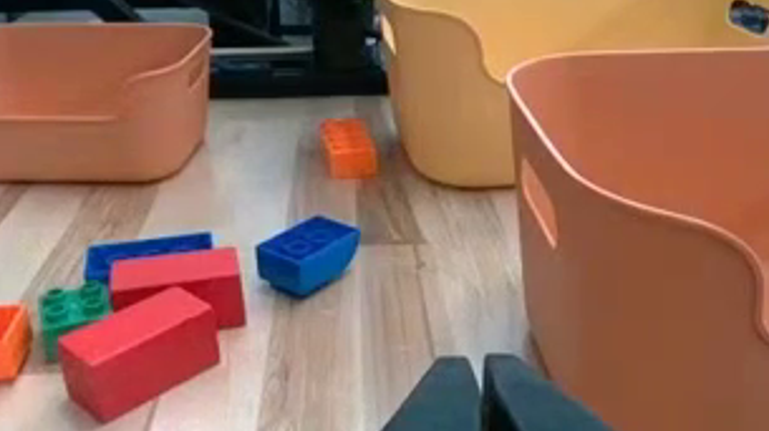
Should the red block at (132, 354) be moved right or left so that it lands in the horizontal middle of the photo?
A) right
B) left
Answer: A) right
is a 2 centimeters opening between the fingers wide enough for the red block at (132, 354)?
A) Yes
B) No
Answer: B) No
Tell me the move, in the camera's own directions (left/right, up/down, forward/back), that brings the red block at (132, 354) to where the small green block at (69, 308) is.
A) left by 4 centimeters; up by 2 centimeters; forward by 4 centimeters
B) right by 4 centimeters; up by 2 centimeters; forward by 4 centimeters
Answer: A) left by 4 centimeters; up by 2 centimeters; forward by 4 centimeters
